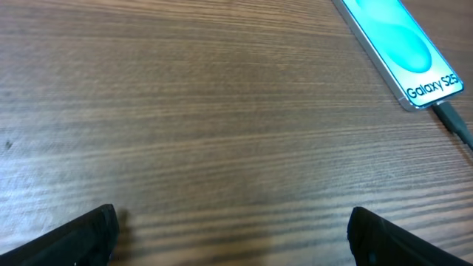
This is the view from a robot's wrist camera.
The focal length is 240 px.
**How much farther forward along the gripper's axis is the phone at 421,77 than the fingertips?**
11.5cm.

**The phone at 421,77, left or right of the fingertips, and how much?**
Right by 14.4cm.

